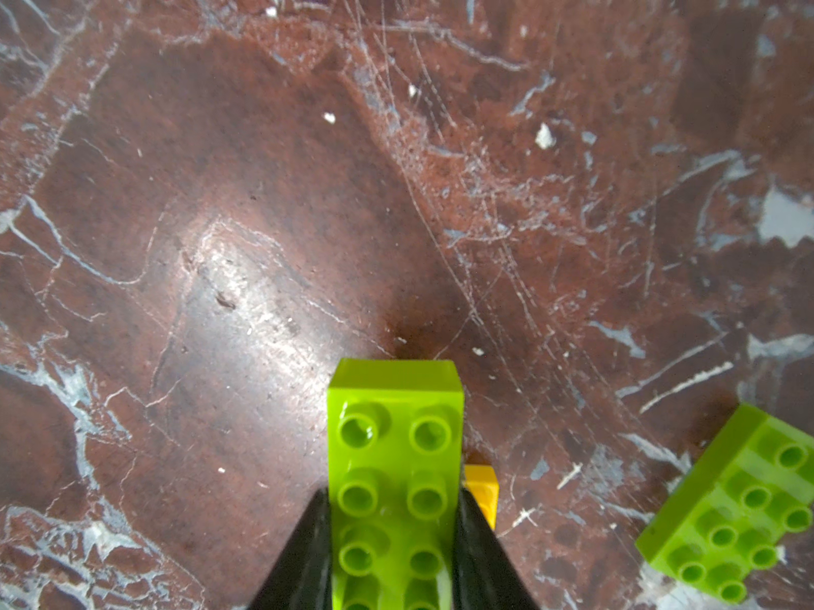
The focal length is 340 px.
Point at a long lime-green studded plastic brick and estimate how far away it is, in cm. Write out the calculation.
Pixel: (392, 401)
Edge pixels: (329, 484), (458, 484)
Size in pixels = 458 − 329 = 129 px
Actual size ≈ 3.0 cm
Distance = focal length × actual size ÷ size in pixels = 340 × 3.0 ÷ 129 = 7.9 cm
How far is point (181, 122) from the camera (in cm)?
10.7
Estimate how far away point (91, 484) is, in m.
0.139
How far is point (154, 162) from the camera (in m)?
0.110
